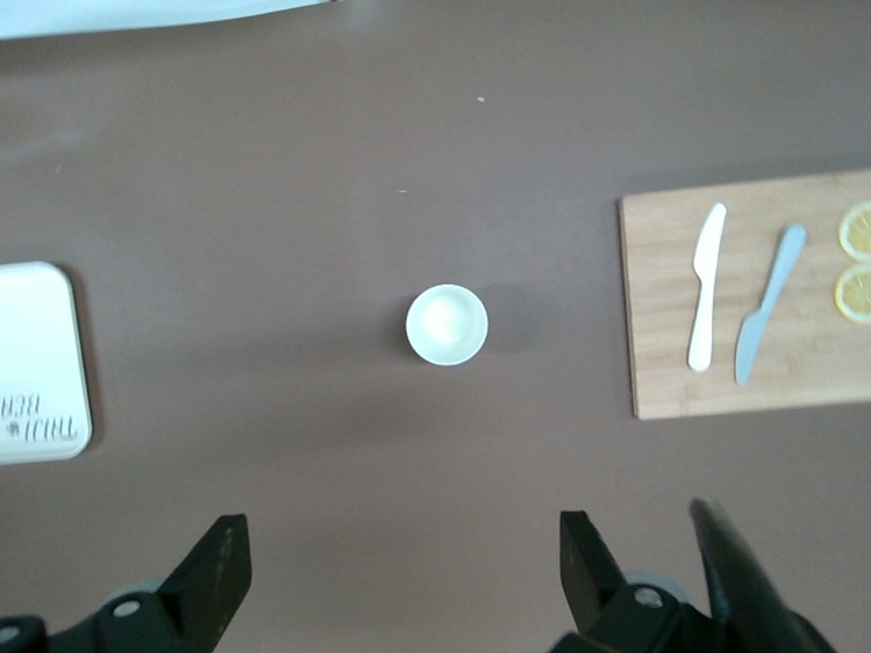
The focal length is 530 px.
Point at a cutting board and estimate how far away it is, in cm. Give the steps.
Position in the image: (814, 353)
Opposite edges: (744, 184), (761, 409)
Span in pixels = sqrt((761 - 744)^2 + (409 - 184)^2) = 226 px
Real span: about 23.6 cm
Distance = focal length * real span / span in pixels = 530 * 23.6 / 226 = 55.3 cm
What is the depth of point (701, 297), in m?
0.543
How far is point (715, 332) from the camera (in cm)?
54.7
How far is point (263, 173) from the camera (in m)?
0.570
